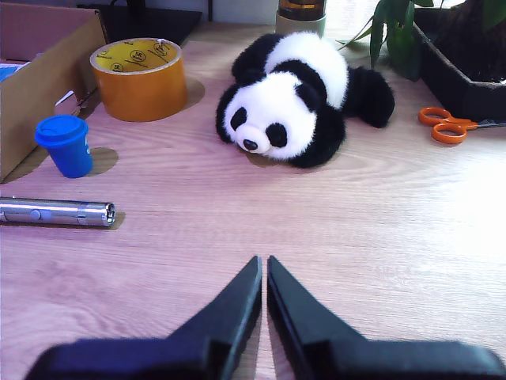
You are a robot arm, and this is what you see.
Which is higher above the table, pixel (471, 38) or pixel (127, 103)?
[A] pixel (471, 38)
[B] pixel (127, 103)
A
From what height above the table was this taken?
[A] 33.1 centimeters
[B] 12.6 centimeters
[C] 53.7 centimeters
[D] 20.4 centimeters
D
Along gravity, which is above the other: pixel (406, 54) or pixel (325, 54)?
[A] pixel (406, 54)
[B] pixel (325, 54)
B
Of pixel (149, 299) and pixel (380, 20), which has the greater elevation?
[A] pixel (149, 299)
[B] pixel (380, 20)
B
